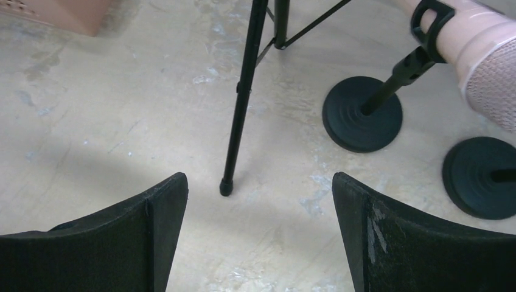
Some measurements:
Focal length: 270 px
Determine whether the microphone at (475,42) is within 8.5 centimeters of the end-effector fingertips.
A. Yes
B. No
B.
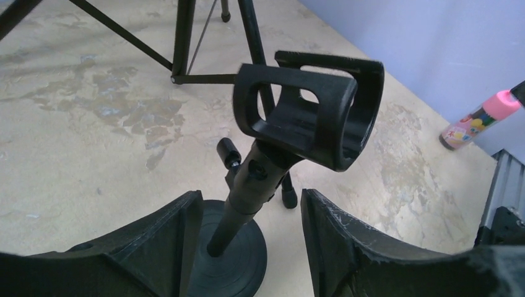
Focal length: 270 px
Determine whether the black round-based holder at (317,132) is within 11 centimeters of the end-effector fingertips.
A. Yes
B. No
A.
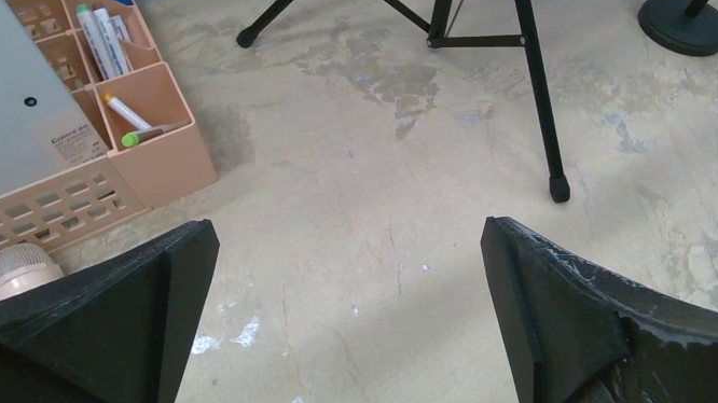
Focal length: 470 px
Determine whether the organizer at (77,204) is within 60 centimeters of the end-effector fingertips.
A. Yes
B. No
A.
